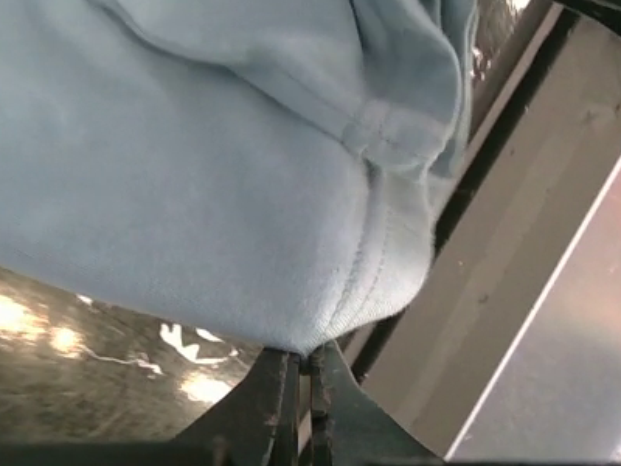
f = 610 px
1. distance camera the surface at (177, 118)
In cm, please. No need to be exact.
Approx. 18 centimetres
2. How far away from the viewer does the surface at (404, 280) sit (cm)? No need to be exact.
Approx. 17 centimetres
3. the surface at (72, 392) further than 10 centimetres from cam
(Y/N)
Y
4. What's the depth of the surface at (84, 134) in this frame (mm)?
Approx. 180 millimetres
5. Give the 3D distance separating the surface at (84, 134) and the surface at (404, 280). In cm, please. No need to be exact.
Approx. 10 centimetres
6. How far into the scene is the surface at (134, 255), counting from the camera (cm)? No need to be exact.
Approx. 18 centimetres
